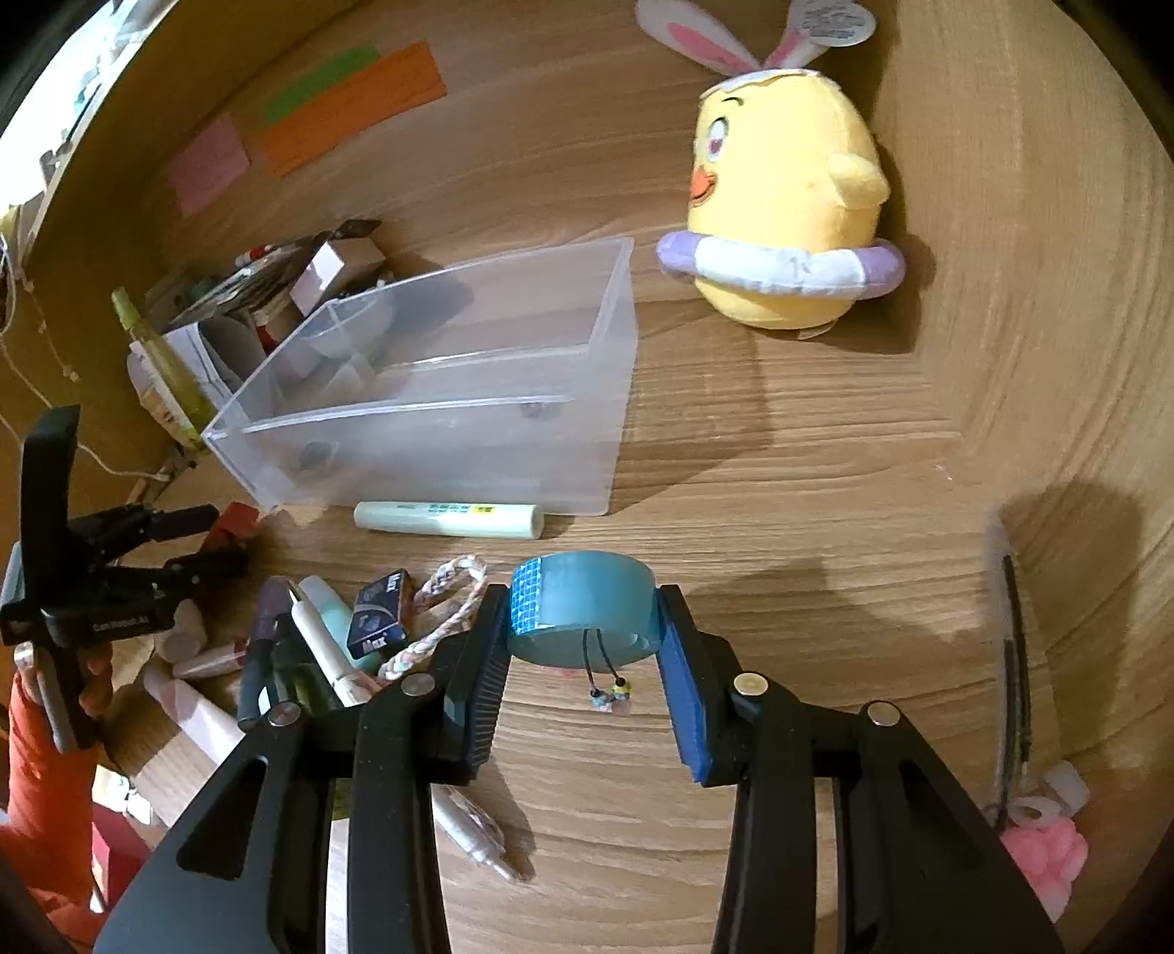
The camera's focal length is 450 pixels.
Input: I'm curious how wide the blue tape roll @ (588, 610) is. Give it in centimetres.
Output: About 3.6 cm
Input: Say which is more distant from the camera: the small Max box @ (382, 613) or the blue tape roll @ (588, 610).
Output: The small Max box
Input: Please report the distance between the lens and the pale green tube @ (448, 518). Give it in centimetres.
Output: About 20.6 cm
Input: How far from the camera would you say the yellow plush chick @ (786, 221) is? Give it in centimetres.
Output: About 18.6 cm
